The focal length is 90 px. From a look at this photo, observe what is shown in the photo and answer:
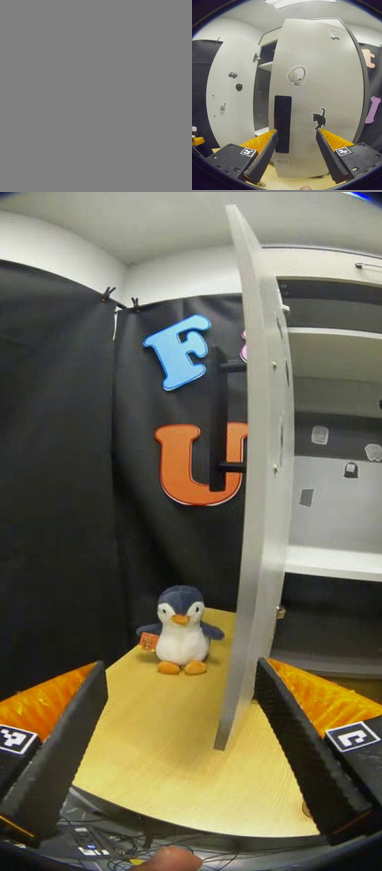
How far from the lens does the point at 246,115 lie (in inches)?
15.93

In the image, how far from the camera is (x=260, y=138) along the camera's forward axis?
112 mm

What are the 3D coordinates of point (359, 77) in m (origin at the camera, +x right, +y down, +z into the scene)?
(0.205, -0.059, 0.173)

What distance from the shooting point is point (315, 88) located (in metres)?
0.204

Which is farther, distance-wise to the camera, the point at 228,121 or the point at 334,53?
the point at 228,121

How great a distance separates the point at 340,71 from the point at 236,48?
1.516 ft

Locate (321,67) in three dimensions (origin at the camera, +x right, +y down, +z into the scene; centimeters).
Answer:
(9.0, -8.4, 20.1)

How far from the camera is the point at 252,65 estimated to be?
0.422 metres

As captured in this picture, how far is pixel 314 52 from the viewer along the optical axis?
0.677 ft

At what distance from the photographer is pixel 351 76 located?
0.590ft

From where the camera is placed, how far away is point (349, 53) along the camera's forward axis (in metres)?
0.180

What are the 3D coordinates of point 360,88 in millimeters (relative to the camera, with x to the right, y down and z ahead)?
(205, -23, 172)

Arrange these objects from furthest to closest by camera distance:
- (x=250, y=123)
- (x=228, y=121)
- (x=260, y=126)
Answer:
1. (x=260, y=126)
2. (x=250, y=123)
3. (x=228, y=121)

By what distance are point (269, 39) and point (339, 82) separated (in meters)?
0.489

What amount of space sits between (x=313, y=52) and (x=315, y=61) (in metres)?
0.037

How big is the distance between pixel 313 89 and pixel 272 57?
1.601ft

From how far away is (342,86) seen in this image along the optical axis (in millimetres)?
187

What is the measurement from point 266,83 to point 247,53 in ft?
0.826

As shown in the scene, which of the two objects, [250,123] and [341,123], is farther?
[250,123]

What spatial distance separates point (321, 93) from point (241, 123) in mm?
413

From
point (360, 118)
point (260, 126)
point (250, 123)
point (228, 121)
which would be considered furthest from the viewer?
point (260, 126)

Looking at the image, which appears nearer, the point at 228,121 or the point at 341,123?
the point at 341,123

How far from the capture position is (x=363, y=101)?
167 millimetres
